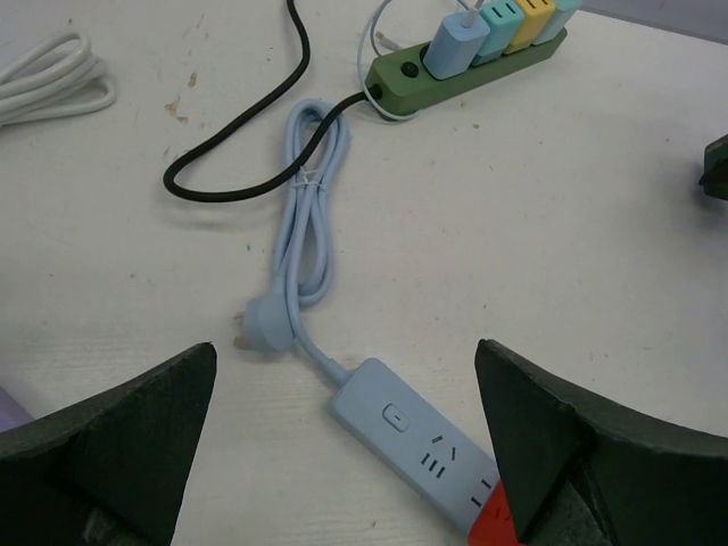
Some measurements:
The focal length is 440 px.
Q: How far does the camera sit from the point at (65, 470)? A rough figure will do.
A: 73 millimetres.
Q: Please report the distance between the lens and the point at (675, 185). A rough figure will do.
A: 472 millimetres.
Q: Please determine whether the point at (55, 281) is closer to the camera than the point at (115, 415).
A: No.
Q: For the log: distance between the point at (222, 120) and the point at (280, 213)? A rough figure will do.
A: 93 millimetres.
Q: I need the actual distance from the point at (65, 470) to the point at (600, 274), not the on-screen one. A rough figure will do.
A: 416 millimetres.
